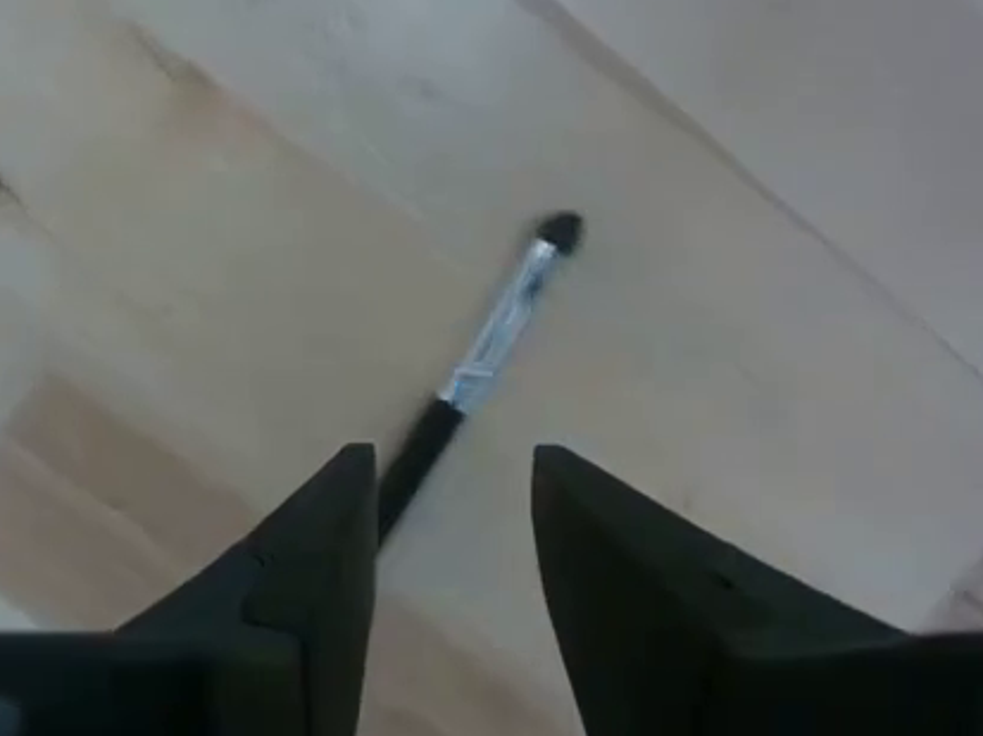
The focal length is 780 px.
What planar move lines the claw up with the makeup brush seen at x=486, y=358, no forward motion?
right by 0.3 inches, up by 0.3 inches
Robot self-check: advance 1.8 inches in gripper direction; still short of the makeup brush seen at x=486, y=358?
no
